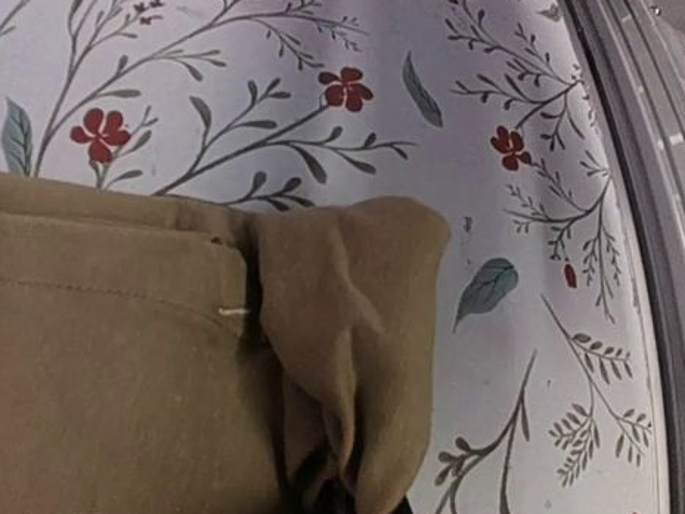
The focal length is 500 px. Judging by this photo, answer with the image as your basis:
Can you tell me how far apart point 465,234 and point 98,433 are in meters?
0.110

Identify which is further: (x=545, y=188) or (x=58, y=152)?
(x=545, y=188)

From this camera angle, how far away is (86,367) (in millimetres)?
79

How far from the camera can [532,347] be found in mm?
138

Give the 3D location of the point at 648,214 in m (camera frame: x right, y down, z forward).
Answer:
(0.147, -0.020, 0.211)

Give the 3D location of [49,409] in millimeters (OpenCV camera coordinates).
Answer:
(-50, 26, 73)

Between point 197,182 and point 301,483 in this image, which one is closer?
point 301,483

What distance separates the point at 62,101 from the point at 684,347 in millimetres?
246

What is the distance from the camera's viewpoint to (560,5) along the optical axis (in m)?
0.242

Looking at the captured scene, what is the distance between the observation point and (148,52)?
0.126 m

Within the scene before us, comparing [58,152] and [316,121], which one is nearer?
[58,152]

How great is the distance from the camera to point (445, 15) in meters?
0.185

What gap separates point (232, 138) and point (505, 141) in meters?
0.096

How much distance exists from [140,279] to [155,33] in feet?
0.267

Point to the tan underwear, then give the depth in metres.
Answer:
(114, 386), 0.080 metres

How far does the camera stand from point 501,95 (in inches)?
7.00

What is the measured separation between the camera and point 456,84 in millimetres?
169

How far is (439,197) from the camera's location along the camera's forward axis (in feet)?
0.477
